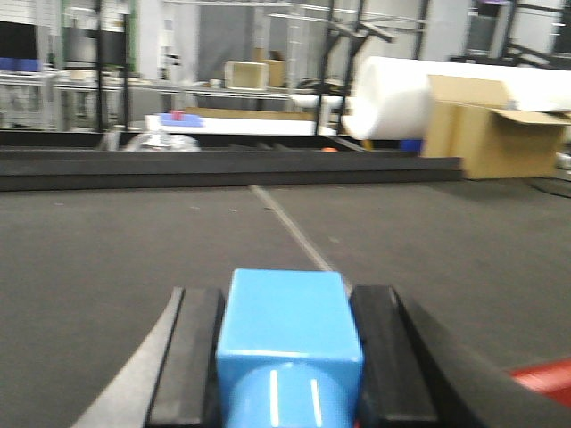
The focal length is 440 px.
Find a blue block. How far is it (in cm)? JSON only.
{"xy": [290, 356], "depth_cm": 8.9}
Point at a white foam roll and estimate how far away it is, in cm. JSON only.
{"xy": [391, 102], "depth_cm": 172.7}
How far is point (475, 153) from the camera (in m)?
1.496
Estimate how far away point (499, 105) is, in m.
1.638
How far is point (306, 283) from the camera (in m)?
0.113
